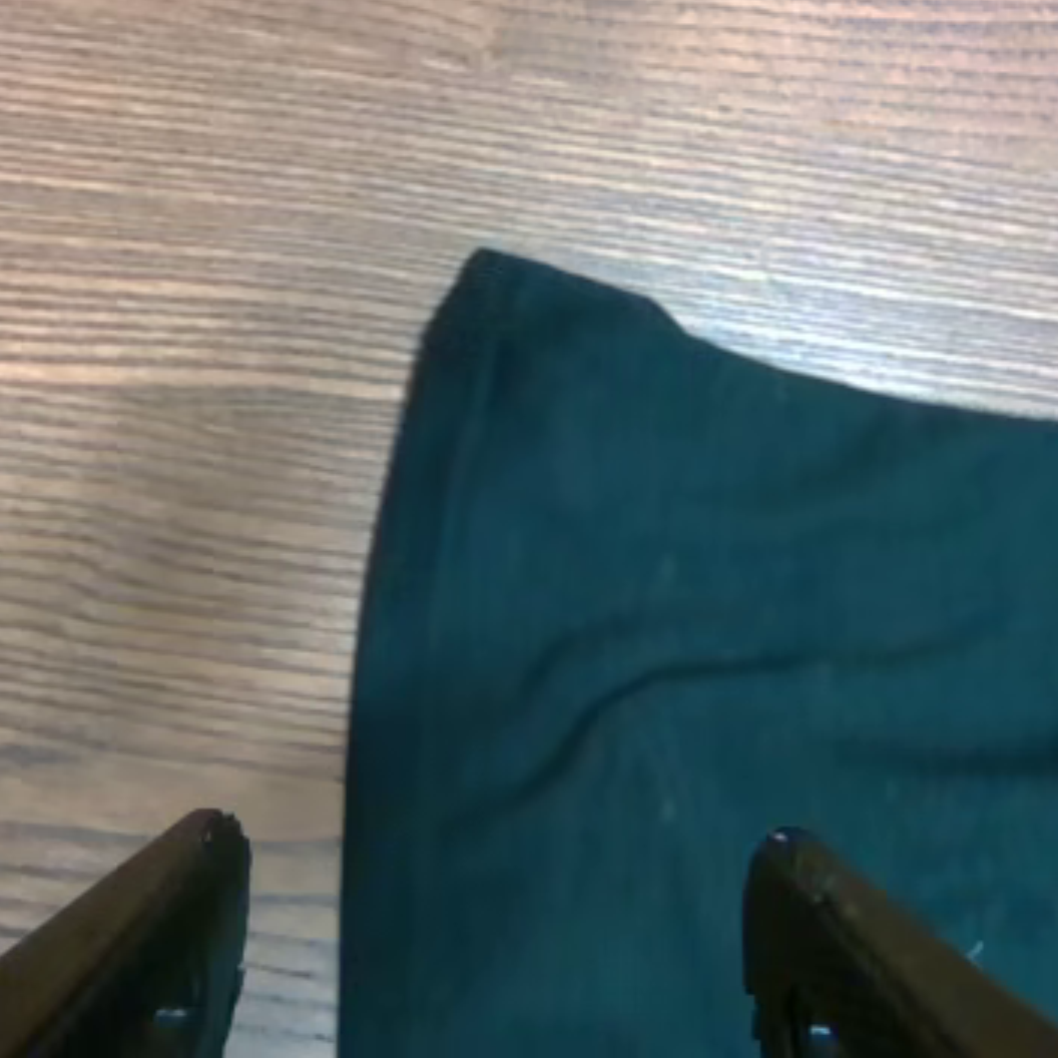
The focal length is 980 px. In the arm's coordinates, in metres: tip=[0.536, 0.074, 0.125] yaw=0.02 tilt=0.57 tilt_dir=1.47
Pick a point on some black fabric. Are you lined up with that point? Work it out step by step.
Black fabric: pixel (1047, 653)
Spot straight below the gripper: (457, 730)
Error right in the image ≈ 0.141 m
Error up in the image ≈ 0.018 m
Image right, in the arm's axes = (cos(yaw), sin(yaw)) = (cos(0.02), sin(0.02)) = (1.000, 0.020)
Image up, in the arm's axes = (-sin(yaw), cos(yaw)) = (-0.020, 1.000)
Move = error right × image right + error up × image up = 0.141 × (1.000, 0.020) + 0.018 × (-0.020, 1.000) = (0.141, 0.021) m
New position = tip + move = (0.536, 0.074) + (0.141, 0.021) = (0.677, 0.095) m
Distance to move = √(0.141² + 0.021²) = 0.143 m
Lined up (within 0.02 m)? 0.143 ≥ 0.02, so no
